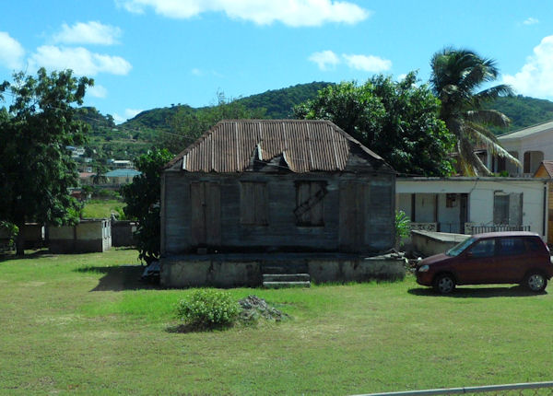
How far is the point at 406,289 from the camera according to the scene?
56.2 feet

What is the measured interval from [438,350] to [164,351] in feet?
15.0

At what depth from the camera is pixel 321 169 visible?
1964cm

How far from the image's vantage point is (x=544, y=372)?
8.02m

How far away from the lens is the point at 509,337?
1032 cm

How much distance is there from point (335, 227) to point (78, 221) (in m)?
15.8

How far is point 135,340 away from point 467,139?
2913 cm

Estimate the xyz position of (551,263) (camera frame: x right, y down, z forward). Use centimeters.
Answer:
(769, 184, 1588)

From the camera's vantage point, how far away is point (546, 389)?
24.1 feet

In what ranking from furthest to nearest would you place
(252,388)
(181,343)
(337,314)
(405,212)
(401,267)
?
(405,212)
(401,267)
(337,314)
(181,343)
(252,388)

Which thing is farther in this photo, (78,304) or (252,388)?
(78,304)

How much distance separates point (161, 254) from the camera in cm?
1959

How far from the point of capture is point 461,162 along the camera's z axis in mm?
35875

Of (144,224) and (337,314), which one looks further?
(144,224)

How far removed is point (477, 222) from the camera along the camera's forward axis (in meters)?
26.9

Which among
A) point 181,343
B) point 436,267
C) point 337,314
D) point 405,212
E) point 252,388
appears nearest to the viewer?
point 252,388

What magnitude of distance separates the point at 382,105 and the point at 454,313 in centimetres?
1903

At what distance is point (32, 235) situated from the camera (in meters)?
31.7

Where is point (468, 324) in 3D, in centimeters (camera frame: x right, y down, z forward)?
(389, 256, 1149)

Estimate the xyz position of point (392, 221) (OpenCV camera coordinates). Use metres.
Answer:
(4.07, 0.83, 20.02)

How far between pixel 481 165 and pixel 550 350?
27545 millimetres

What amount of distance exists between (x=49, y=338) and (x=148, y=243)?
426 inches
